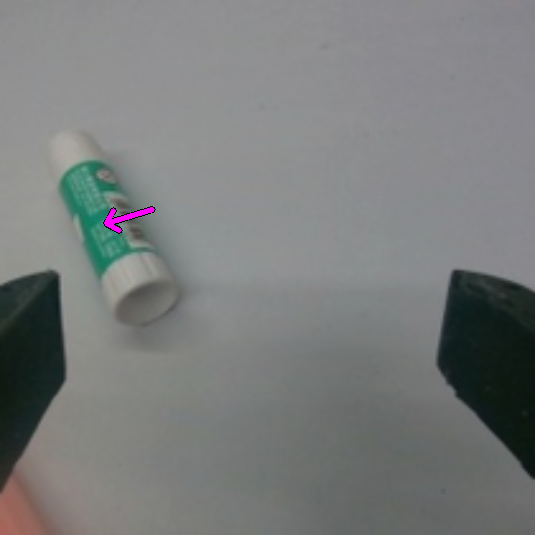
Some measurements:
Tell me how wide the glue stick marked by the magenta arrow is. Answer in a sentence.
I'd put it at 2.3 cm.
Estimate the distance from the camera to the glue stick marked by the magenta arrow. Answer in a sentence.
It's 18.3 cm away.
